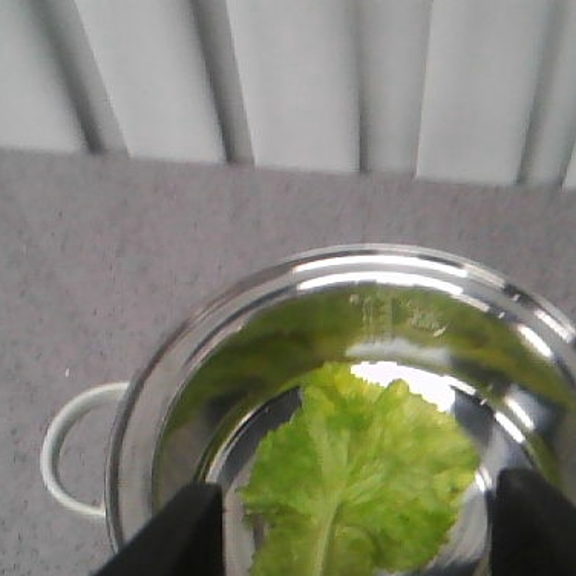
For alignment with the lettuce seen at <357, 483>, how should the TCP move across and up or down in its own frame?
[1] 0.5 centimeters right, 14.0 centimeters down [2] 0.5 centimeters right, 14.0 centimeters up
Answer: 1
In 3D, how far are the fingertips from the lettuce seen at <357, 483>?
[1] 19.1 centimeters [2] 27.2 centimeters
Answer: 2
